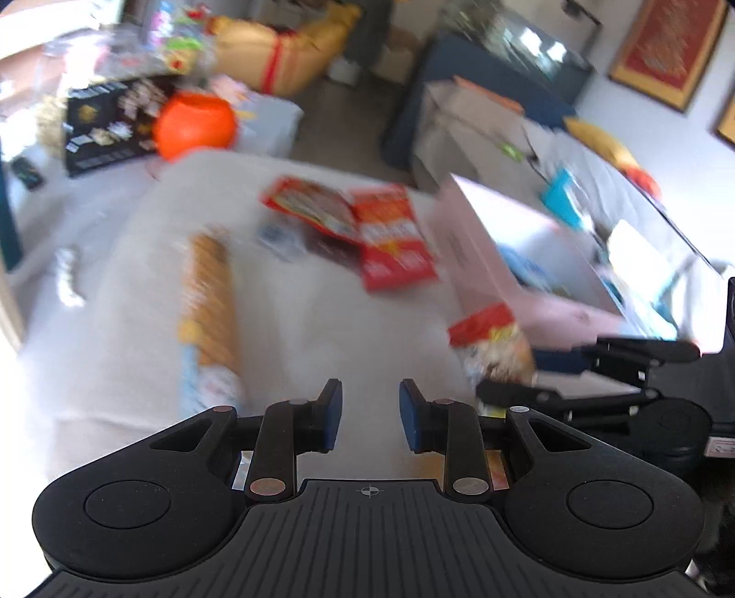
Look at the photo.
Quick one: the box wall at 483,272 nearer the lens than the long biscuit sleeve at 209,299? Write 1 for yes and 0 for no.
0
